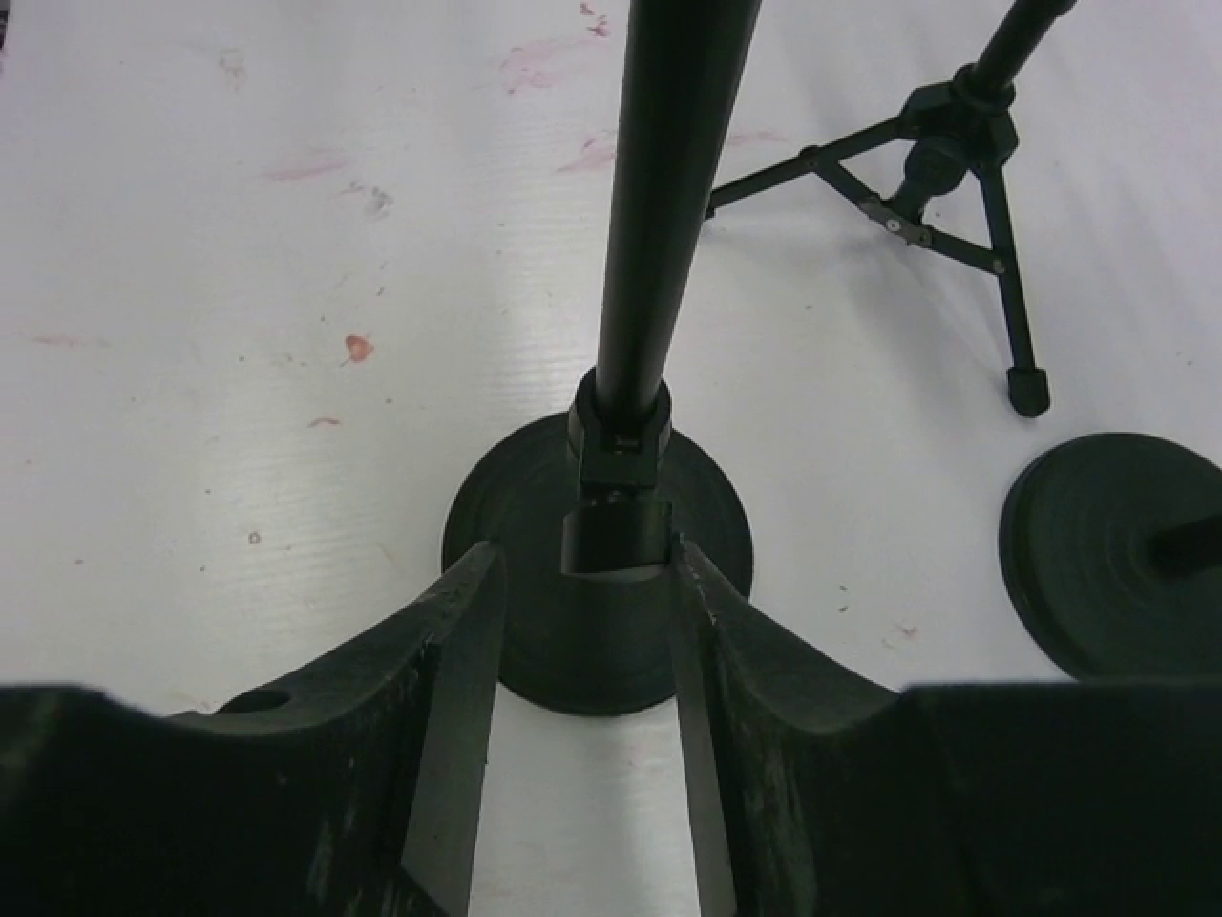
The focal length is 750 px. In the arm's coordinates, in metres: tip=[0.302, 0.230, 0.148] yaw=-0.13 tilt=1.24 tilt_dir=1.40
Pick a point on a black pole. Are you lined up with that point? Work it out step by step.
Black pole: pixel (690, 46)
Where the gripper would land, going straight down: (585, 561)
Offset right in the picture ~ 0.005 m
Offset up in the picture ~ 0.026 m
Picture right, in the arm's axes = (cos(yaw), sin(yaw)) = (cos(-0.13), sin(-0.13)) = (0.992, -0.130)
Picture up, in the arm's axes = (-sin(yaw), cos(yaw)) = (0.130, 0.992)
Move = offset right * picture right + offset up * picture up = 0.005 * (0.992, -0.130) + 0.026 * (0.130, 0.992) = (0.008, 0.025) m
Goal = tip + move = (0.302, 0.230) + (0.008, 0.025) = (0.310, 0.255) m
Length of the move = sqrt(0.008**2 + 0.025**2) = 0.026 m
Lined up (within 0.02 m)? 0.026 >= 0.02, so no
